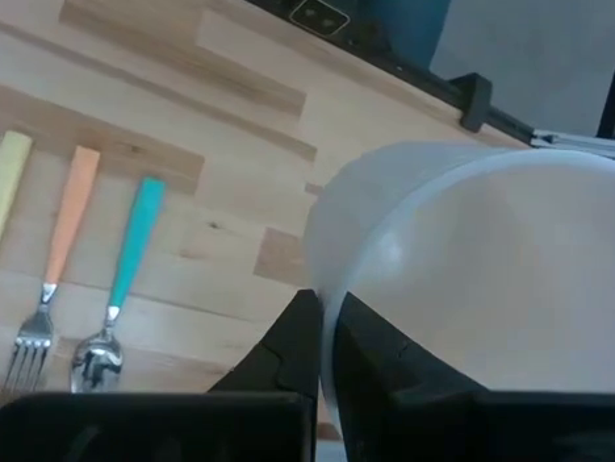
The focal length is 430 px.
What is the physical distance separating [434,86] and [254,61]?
205mm

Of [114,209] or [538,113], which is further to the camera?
[538,113]

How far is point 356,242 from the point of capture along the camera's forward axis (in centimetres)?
9.1

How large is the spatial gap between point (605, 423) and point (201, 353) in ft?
1.255

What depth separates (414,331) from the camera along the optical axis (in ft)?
0.530

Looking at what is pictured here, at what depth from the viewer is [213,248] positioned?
38.1 centimetres

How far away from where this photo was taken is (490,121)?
19.97 inches

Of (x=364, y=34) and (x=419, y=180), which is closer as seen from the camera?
(x=419, y=180)

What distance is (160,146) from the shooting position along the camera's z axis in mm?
353

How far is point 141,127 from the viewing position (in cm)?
34.4

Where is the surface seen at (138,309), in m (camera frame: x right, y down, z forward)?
(-0.146, 0.068, 0.358)

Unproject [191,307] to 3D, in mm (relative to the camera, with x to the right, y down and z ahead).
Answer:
(-105, 69, 378)

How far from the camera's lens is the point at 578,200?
0.378 ft

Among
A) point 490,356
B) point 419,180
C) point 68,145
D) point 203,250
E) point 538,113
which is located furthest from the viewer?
point 538,113

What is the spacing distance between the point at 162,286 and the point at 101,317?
55 mm

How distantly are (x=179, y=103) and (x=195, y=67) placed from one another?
0.110 ft

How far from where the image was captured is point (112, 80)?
33.1 cm

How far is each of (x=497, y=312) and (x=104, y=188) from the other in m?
0.303

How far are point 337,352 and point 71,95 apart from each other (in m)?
0.329

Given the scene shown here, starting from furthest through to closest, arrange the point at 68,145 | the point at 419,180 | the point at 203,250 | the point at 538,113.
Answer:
the point at 538,113 → the point at 203,250 → the point at 68,145 → the point at 419,180

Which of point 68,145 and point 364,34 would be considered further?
point 364,34

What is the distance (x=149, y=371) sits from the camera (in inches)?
14.45

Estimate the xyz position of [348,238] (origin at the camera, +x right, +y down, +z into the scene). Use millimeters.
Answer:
(9, 2, 99)
